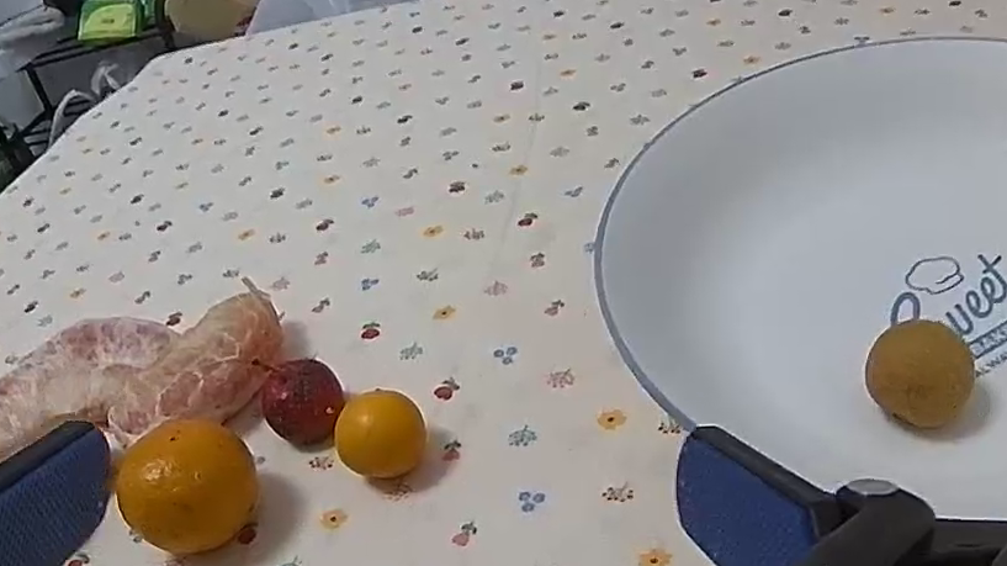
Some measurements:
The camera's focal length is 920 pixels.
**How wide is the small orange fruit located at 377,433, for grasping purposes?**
About 2.5 cm.

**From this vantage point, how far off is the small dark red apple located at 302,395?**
It's 26.7 cm away.

